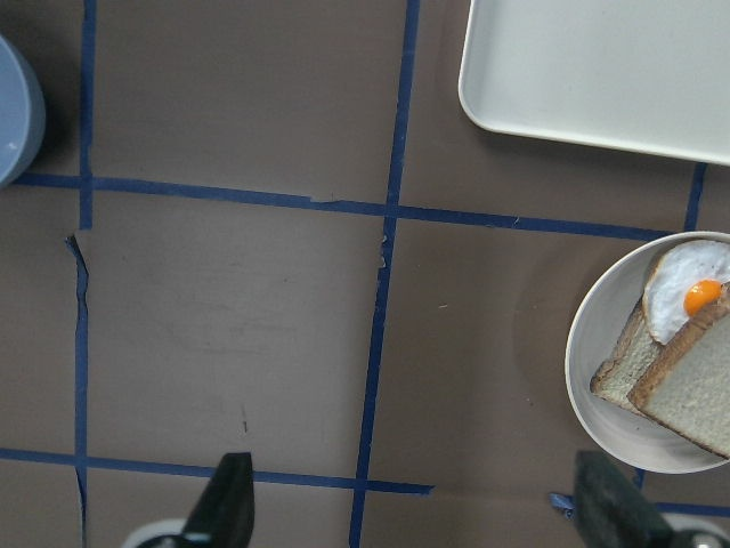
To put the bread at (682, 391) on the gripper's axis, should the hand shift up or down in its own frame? Down
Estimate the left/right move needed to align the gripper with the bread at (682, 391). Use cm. Right by 22.7 centimeters
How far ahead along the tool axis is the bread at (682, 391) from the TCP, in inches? 9.5 inches
